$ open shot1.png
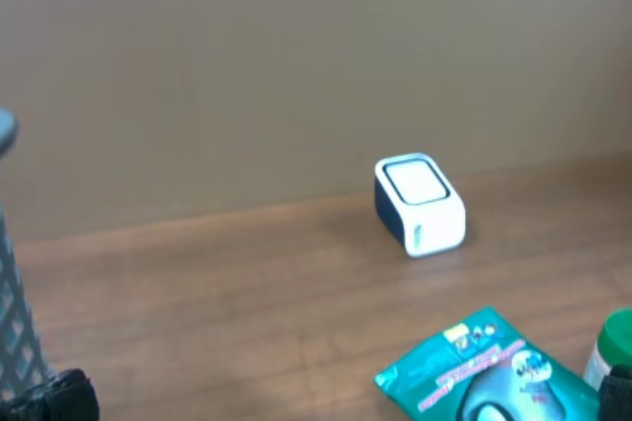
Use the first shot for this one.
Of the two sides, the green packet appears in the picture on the right.
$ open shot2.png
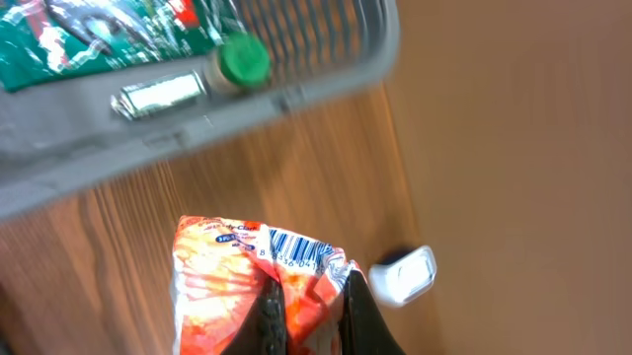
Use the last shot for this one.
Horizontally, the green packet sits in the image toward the left.
